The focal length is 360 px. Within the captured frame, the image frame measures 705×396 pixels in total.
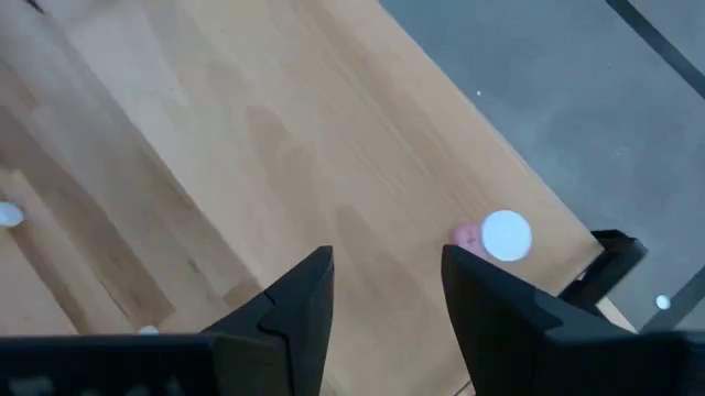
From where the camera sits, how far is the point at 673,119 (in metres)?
1.343

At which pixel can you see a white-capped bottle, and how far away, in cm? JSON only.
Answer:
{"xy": [501, 238], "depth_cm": 18.8}

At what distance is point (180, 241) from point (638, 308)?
4.842 feet

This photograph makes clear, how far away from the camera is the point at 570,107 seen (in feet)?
4.373

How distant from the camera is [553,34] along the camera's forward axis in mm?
1382

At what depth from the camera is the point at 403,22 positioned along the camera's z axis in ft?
4.487

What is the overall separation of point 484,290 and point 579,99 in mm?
1549

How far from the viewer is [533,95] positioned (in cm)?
133.5

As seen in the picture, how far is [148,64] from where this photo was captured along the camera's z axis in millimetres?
255

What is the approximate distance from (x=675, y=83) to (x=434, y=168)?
1.671 meters

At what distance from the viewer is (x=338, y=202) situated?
246mm

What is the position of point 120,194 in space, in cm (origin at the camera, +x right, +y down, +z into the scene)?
(-25.9, -0.4, 38.3)

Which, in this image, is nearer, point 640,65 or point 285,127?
point 285,127

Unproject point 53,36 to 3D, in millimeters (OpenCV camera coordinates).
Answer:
(-354, -186, 408)

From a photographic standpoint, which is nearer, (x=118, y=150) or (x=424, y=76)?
(x=424, y=76)

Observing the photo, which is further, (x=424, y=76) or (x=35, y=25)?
(x=35, y=25)

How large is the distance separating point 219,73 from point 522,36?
1442 millimetres

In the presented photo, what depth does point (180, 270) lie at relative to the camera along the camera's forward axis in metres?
0.374
